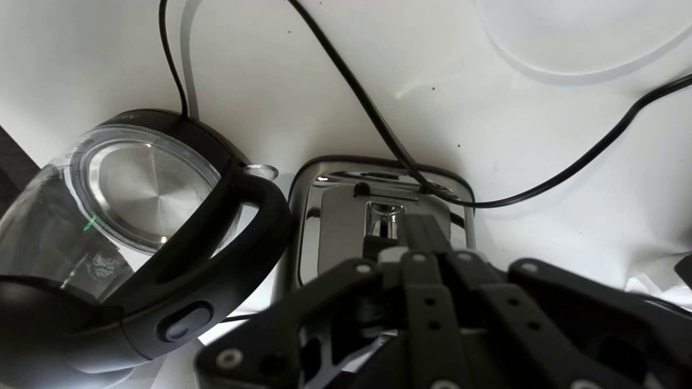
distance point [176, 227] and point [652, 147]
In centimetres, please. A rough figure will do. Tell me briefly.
Taking depth into account, point [176, 227] and point [652, 147] are 44 centimetres apart.

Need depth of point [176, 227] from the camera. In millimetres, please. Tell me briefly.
The estimated depth of point [176, 227] from the camera is 394 millimetres.

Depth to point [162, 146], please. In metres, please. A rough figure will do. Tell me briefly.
From the viewpoint of this photo, point [162, 146] is 0.34 metres away.

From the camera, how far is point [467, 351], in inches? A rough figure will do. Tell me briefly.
Looking through the camera, point [467, 351] is about 3 inches away.

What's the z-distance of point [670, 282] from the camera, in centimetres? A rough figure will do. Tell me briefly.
Relative to the camera, point [670, 282] sits at a depth of 40 centimetres.

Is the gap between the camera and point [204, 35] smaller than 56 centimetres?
yes

